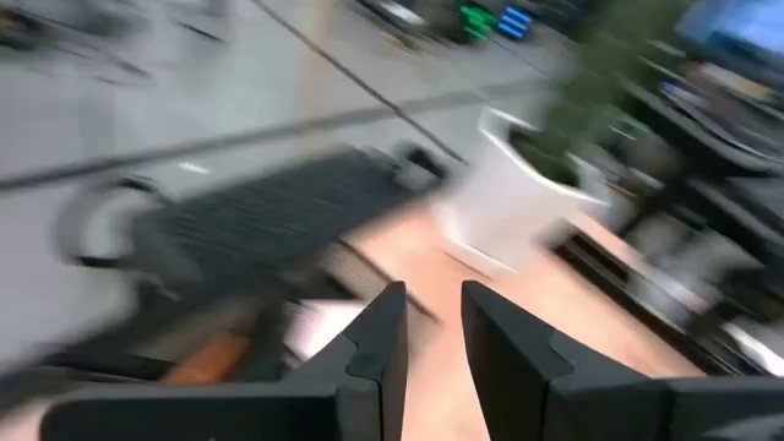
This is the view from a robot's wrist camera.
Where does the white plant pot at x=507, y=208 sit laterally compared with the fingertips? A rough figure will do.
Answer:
Approximately 4 in right.
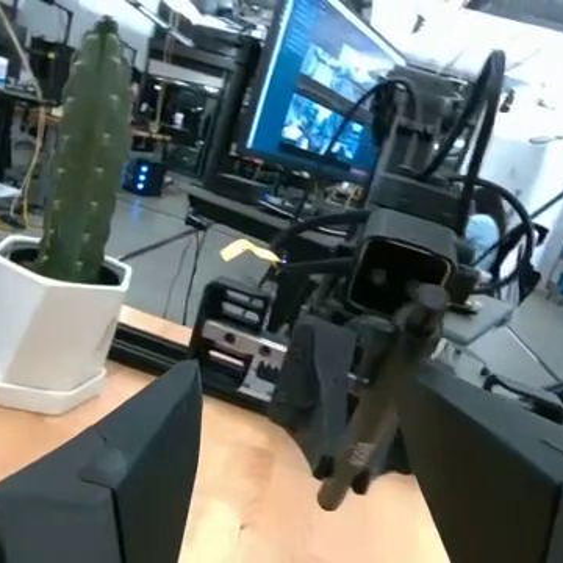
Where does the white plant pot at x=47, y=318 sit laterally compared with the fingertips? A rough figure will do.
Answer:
Approximately 7 in left.
